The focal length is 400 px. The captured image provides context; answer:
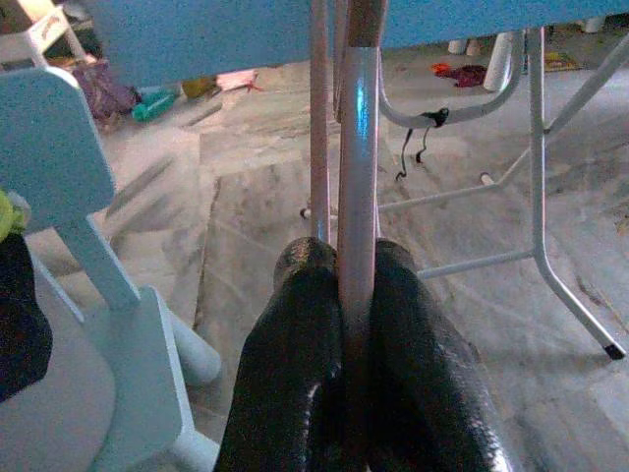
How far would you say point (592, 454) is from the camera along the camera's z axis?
0.670m

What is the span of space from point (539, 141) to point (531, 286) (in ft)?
1.124

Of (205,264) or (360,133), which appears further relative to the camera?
(205,264)

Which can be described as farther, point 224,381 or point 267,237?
point 267,237

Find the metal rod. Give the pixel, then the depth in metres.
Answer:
[356, 177], 0.071 metres

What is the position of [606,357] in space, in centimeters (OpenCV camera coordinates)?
(56.1, 23.5, 77.5)

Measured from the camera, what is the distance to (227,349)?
0.894 meters

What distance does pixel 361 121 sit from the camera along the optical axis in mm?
72

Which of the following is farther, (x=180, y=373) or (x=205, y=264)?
(x=205, y=264)

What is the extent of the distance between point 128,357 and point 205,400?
0.963 feet

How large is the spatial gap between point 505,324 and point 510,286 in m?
0.105

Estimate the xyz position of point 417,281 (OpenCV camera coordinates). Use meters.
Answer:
(0.017, 0.008, 0.070)

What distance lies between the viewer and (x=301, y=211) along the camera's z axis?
1.184 metres

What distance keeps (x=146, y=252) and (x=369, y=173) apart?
118.3 cm

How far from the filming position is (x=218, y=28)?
186mm

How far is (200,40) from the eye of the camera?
0.618ft

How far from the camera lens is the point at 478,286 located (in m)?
0.923

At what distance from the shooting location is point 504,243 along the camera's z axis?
1005 mm
